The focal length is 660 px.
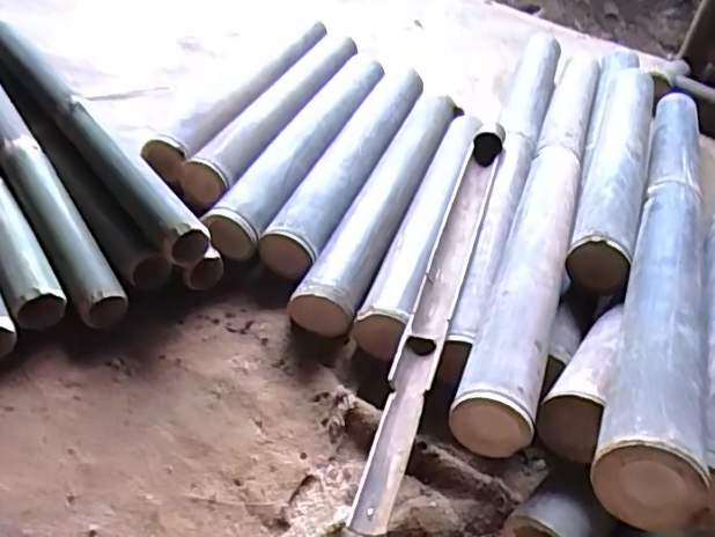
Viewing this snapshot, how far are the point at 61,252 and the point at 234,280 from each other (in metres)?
0.209

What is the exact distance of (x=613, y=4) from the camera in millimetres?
2352

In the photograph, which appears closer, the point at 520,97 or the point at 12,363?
the point at 12,363

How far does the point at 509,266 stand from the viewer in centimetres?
75.2

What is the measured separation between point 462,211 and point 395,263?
163 mm

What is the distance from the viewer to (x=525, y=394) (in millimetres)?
592

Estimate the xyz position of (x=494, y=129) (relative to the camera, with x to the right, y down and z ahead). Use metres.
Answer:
(0.214, -0.217, 1.031)

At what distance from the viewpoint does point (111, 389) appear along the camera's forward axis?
2.349ft

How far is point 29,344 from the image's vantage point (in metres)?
0.737

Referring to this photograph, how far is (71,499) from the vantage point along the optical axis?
0.619m

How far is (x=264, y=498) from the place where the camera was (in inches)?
25.16

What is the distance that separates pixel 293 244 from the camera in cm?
82.7

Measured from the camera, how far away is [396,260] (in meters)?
0.804

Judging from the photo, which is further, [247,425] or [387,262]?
[387,262]

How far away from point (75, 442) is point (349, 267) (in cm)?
35.2

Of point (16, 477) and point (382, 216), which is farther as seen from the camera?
point (382, 216)

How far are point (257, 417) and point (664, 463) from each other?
1.355ft

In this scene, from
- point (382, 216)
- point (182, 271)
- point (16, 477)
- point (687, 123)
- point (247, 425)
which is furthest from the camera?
point (687, 123)

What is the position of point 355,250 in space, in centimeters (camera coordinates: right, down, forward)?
(-0.2, -2.2, 82.8)

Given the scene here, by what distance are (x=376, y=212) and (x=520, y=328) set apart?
1.021 ft

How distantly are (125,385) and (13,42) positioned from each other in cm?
66.4

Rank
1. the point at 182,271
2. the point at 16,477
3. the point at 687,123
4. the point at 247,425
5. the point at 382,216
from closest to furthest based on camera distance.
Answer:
the point at 16,477 < the point at 247,425 < the point at 182,271 < the point at 382,216 < the point at 687,123

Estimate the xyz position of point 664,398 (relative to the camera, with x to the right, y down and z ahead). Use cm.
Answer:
(22.2, 9.4, 47.8)
